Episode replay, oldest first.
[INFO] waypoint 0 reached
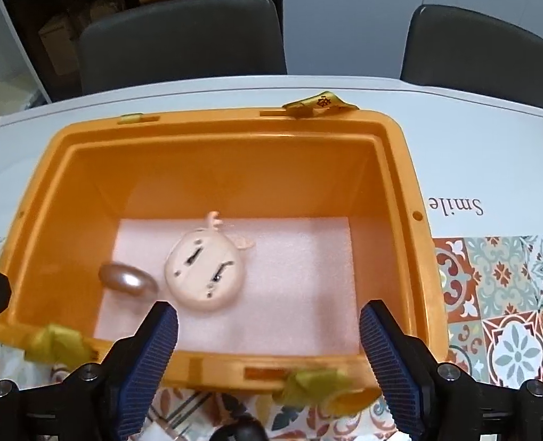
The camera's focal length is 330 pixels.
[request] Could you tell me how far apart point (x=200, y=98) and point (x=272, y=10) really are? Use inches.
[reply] It comes to 7.8 inches.
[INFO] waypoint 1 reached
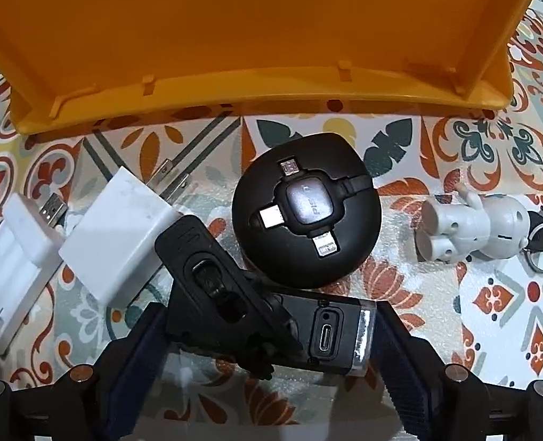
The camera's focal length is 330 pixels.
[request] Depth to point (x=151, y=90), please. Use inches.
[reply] It's 5.7 inches away.
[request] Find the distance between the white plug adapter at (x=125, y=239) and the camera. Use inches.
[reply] Maybe 4.4 inches.
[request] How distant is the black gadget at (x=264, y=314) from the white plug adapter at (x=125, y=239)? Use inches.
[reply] Somewhere around 2.4 inches.
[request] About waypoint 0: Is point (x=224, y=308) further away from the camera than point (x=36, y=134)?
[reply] no
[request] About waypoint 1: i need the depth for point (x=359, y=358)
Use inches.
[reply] Depth: 3.8 inches.
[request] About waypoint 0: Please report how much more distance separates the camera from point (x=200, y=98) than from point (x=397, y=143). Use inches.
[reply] It's 10.0 inches deeper.
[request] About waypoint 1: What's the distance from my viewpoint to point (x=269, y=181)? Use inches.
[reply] Depth: 4.5 inches.
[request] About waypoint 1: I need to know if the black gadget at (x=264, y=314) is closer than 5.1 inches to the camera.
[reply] yes
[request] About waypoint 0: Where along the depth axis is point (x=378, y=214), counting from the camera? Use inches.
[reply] 9.3 inches from the camera.
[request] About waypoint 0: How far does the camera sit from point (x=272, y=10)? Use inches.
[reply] Its depth is about 18.6 inches.
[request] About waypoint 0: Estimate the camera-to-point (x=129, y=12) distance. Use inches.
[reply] Depth: 18.1 inches.
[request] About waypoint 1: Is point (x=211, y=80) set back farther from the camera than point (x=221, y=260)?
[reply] yes
